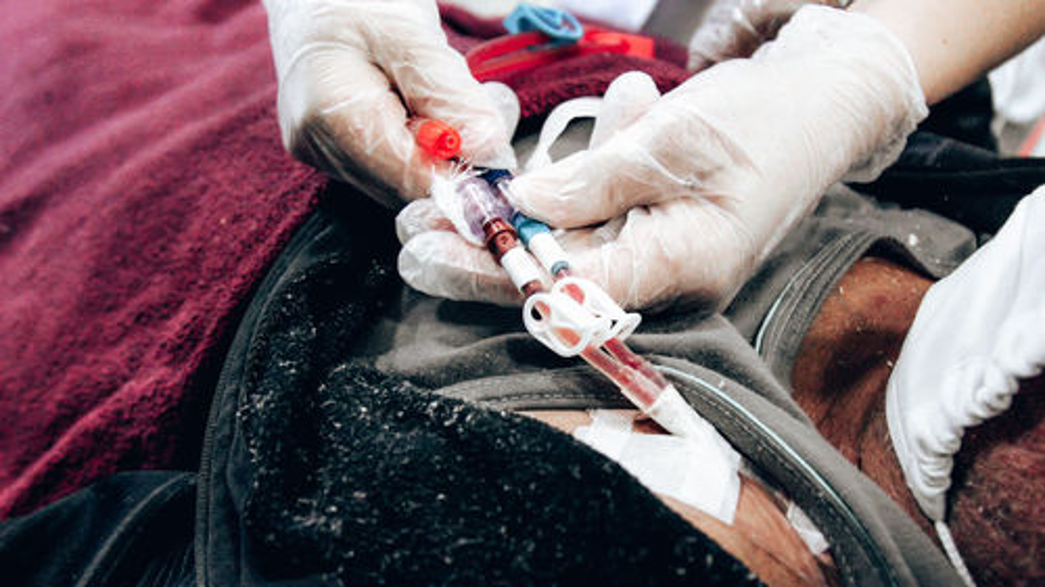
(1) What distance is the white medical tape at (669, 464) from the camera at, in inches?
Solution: Estimated at 8.6 in.
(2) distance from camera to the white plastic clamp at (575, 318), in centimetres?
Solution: Close to 23.0 cm.
